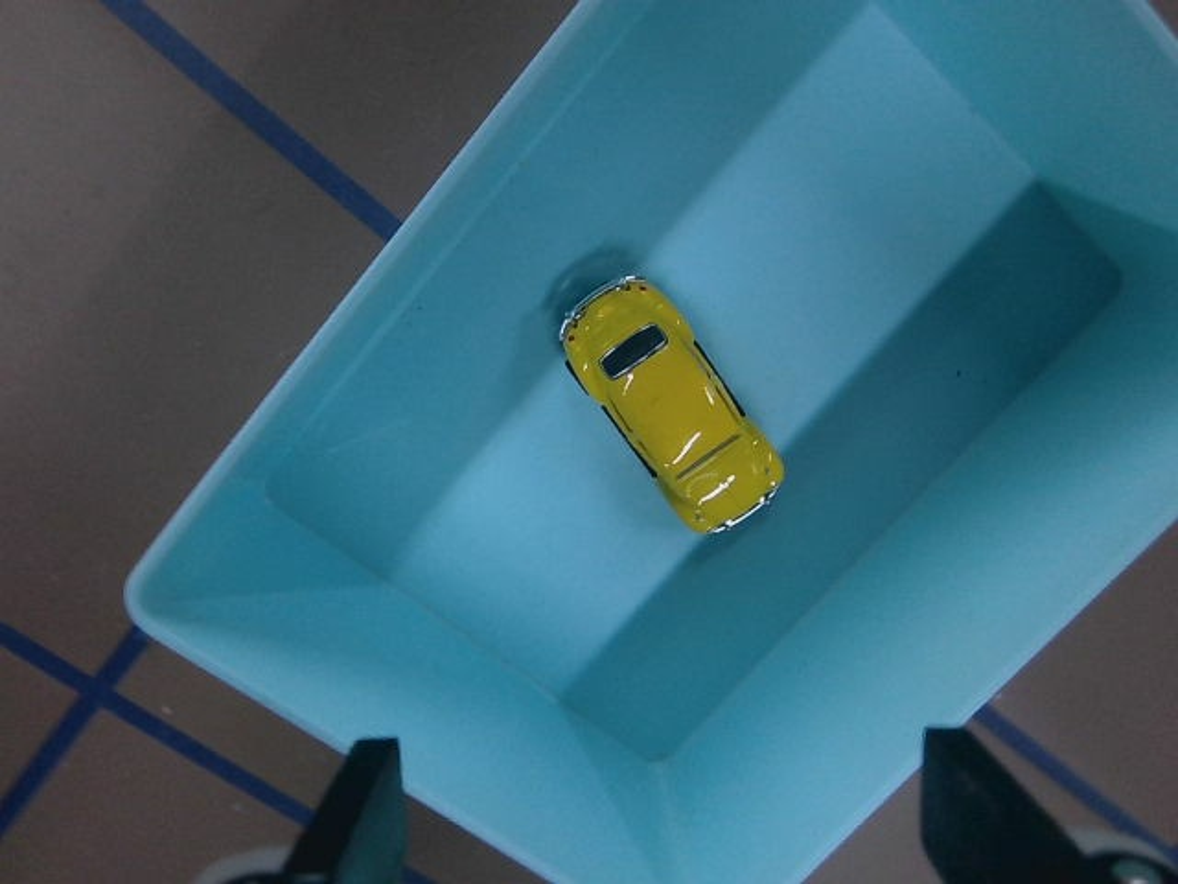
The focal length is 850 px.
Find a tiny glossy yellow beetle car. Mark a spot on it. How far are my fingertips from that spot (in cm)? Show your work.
Where the fingertips would meet: at (657, 756), depth ≈ 16.0 cm
Tiny glossy yellow beetle car: at (635, 358), depth ≈ 31.1 cm
Ahead = object depth - fingertip depth = 31.1 - 16.0 = 15.1 cm
Right of the fingertips ≈ 0.2 cm
Down from the fingertips ≈ -8.8 cm
Distance = sqrt(ahead^2 + right^2 + down^2) = sqrt(15.1^2 + 0.2^2 + (-8.8)^2) = 17.5 cm
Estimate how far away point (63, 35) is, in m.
0.302
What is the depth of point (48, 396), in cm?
33.6
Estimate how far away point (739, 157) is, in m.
0.326
